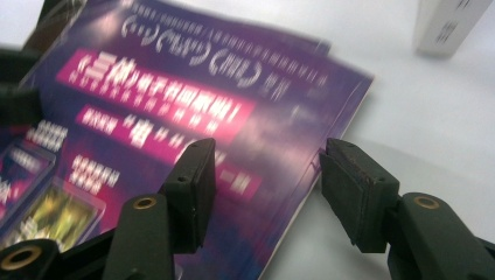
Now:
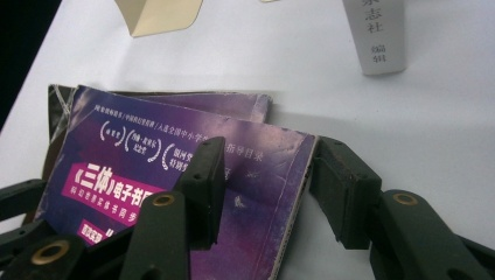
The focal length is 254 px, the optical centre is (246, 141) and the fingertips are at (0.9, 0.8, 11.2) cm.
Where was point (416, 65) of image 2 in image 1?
[463, 55]
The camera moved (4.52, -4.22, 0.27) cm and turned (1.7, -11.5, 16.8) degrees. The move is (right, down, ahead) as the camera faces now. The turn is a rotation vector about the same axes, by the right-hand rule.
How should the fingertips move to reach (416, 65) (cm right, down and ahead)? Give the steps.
Same point in image 1: (463, 55)
Lens distortion: small
With the camera's turn undone = (463, 55) rotated by (-1.7, 11.5, -16.8) degrees = (521, -33)
Disparity in x = 521 - 416 = 105 px
Pixels from centre = 521 - 246 = 275 px
Depth = (focal length · move right - pixels from centre · move ahead) / disparity = (254 · 4.52 - 275 · 0.27) / 105 = (1148.08 - 74.25) / 105 = 1073.83 / 105 = 10.2 cm
Right of the camera = (x - centre x) · depth / focal length = (416 - 246) · 10.2 / 254 = 6.8 cm
Down from the camera = (y - centre y) · depth / focal length = (65 - 141) · 10.2 / 254 = -3.1 cm
From the fingertips = (right, down, depth) - fingertips = (6.8, -3.1, 10.2) - (0.9, 0.8, 11.2) = (5.9, -3.9, -1.0) cm
Would closing now pinch that exact spot? no
